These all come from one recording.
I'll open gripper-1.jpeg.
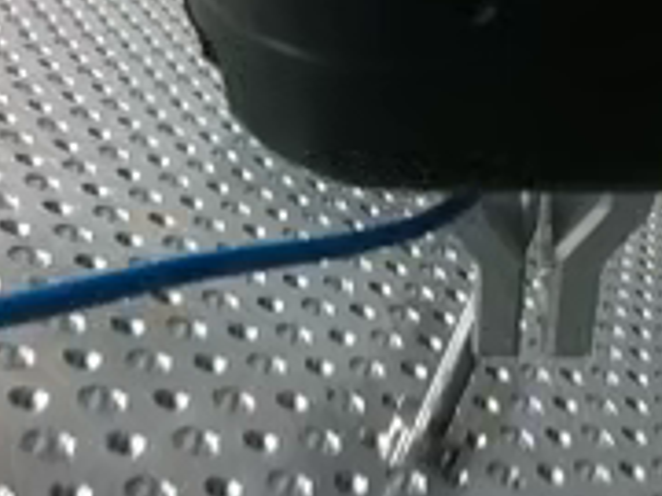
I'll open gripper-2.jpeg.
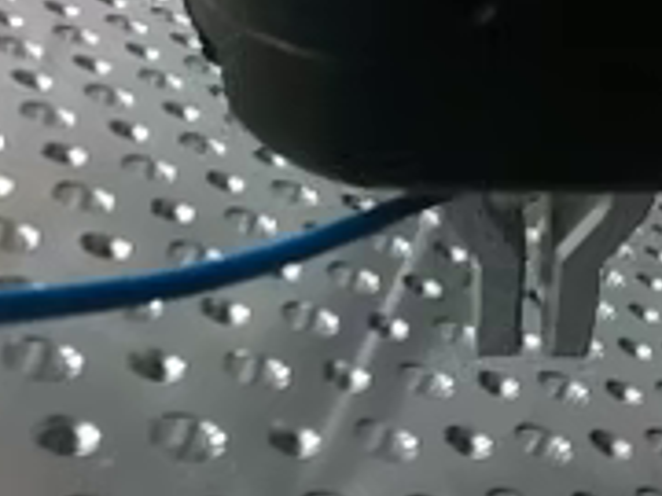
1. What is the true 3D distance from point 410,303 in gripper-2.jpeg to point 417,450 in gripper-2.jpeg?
Approx. 42 millimetres.
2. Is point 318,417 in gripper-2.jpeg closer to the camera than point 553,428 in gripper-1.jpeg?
Yes.
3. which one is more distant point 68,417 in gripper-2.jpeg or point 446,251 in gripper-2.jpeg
Point 446,251 in gripper-2.jpeg.
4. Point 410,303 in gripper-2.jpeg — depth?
Approx. 188 millimetres.
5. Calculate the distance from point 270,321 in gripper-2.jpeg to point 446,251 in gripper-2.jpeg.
Approx. 59 millimetres.
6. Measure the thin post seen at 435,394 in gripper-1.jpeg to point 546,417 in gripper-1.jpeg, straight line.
Approx. 50 millimetres.
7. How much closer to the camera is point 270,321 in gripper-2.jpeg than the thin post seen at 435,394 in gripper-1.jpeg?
79 millimetres.
